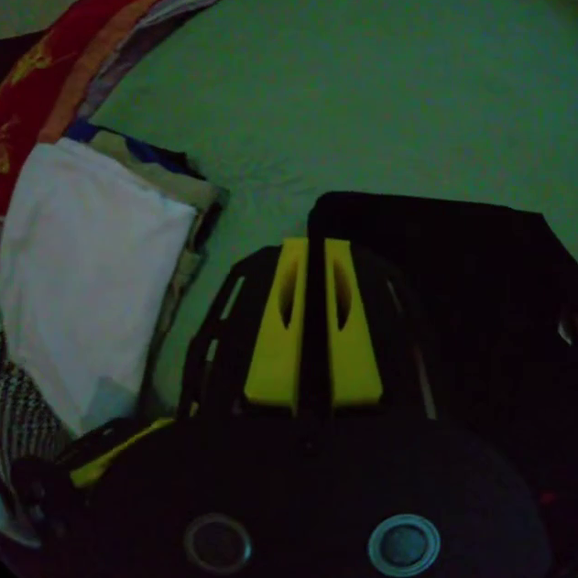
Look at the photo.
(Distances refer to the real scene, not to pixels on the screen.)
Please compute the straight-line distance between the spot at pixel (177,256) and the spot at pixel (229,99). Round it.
I'd say 29 cm.

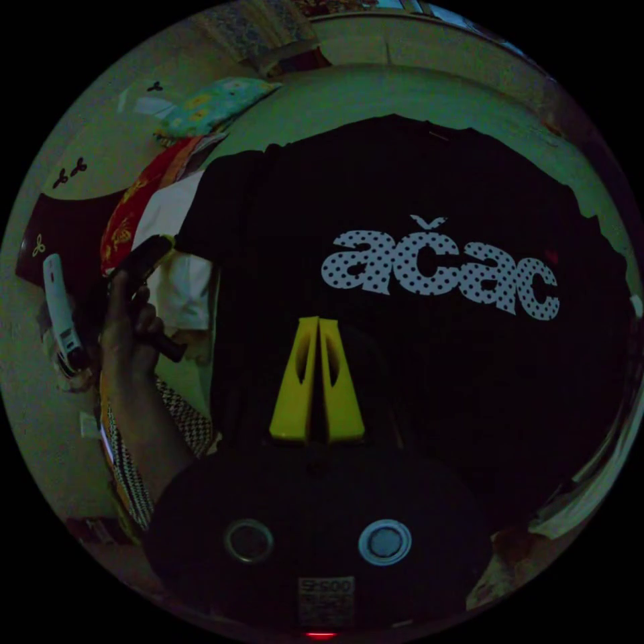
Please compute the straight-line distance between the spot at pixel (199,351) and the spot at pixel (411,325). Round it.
I'd say 47 cm.

